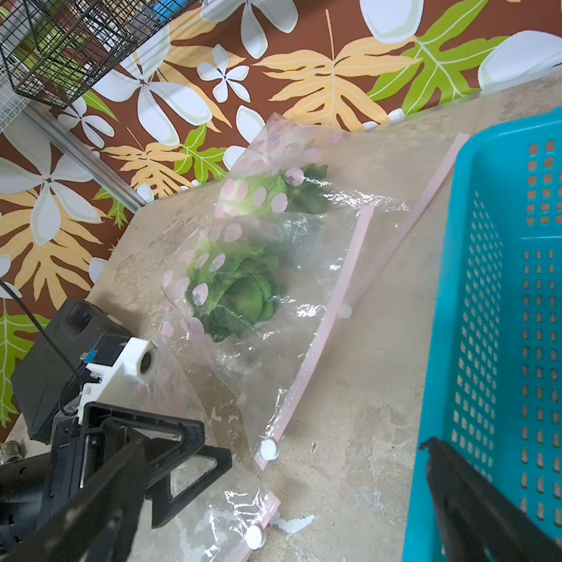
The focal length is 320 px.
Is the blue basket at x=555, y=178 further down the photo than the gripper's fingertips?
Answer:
No.
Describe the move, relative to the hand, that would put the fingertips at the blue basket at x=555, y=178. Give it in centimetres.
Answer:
22.4 cm right, 4.2 cm up, 20.9 cm forward.
